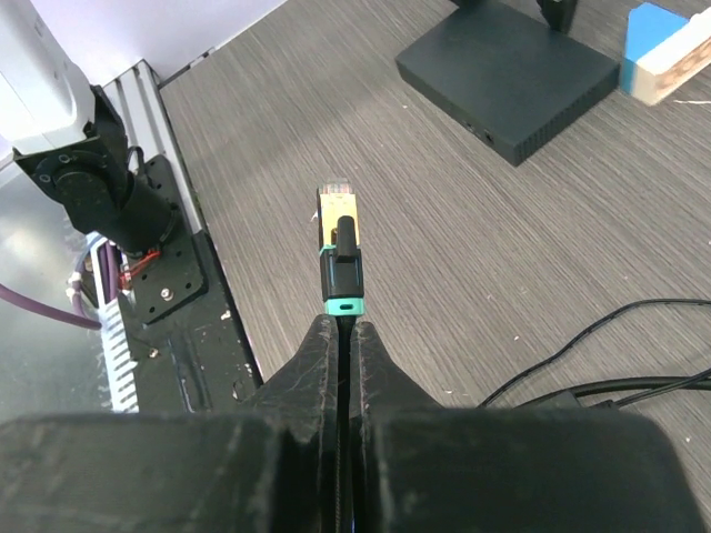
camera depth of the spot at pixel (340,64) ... 50.0 centimeters
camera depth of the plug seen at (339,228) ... 14.3 centimeters
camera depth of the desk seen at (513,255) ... 33.6 centimeters
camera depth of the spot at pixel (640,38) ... 34.2 centimeters
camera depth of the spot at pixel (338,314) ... 13.8 centimeters
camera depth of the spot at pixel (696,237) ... 29.7 centimeters
